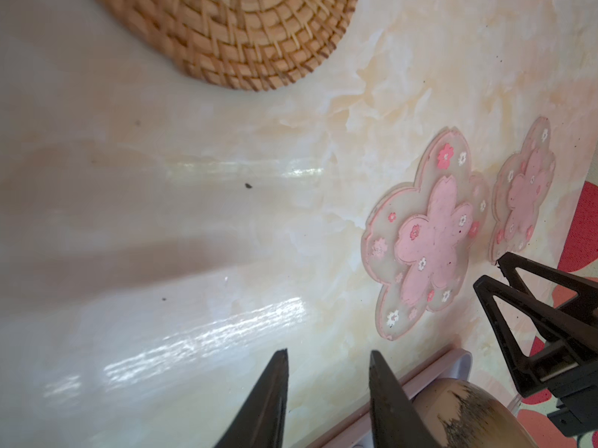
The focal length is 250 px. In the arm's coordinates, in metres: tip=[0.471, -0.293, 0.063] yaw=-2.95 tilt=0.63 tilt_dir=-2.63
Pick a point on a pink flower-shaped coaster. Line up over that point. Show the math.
Pink flower-shaped coaster: pixel (424, 224)
Where the gripper would land: (274, 301)
Gap right in the picture ~ 0.123 m
Gap up in the picture ~ 0.018 m
Picture right, in the arm's axes = (cos(yaw), sin(yaw)) = (cos(-2.95), sin(-2.95)) = (-0.982, -0.190)
Picture up, in the arm's axes = (-sin(yaw), cos(yaw)) = (0.190, -0.982)
Move = gap right * picture right + gap up * picture up = 0.123 * (-0.982, -0.190) + 0.018 * (0.190, -0.982) = (-0.117, -0.041) m
Goal = tip + move = (0.471, -0.293) + (-0.117, -0.041) = (0.354, -0.334) m
Length of the move = sqrt((-0.117)**2 + (-0.041)**2) = 0.124 m
Lined up to begin with (within 0.02 m)? 0.124 >= 0.02, so no
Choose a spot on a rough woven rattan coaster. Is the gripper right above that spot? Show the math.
Rough woven rattan coaster: pixel (239, 43)
Where the gripper would land: (274, 301)
Gap right in the picture ~ -0.010 m
Gap up in the picture ~ 0.105 m
Picture right, in the arm's axes = (cos(yaw), sin(yaw)) = (cos(-2.95), sin(-2.95)) = (-0.982, -0.190)
Picture up, in the arm's axes = (-sin(yaw), cos(yaw)) = (0.190, -0.982)
Move = gap right * picture right + gap up * picture up = -0.010 * (-0.982, -0.190) + 0.105 * (0.190, -0.982) = (0.030, -0.101) m
Goal = tip + move = (0.471, -0.293) + (0.030, -0.101) = (0.501, -0.394) m
Length of the move = sqrt(0.030**2 + (-0.101)**2) = 0.105 m
Lined up (within 0.02 m)? 0.105 >= 0.02, so no
